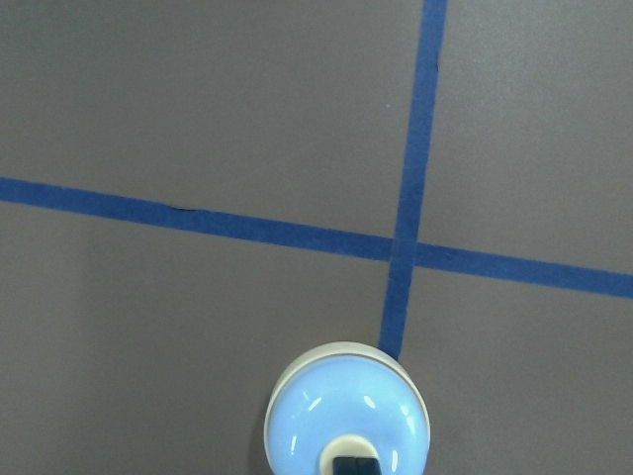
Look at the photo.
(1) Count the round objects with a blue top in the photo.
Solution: There is one round object with a blue top.
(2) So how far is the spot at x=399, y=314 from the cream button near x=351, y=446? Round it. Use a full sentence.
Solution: The direct distance between the spot at x=399, y=314 and the cream button near x=351, y=446 works out to 6 centimetres.
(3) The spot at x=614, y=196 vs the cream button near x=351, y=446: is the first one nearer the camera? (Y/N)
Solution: N
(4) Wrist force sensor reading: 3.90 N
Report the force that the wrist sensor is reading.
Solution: The wrist force sensor reads 3.90 N.
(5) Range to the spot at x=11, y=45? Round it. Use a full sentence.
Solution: From the lens, the spot at x=11, y=45 is about 19 centimetres away.
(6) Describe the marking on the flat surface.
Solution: crossing blue lines
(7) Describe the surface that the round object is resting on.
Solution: It is resting on a flat, plain grey surface.
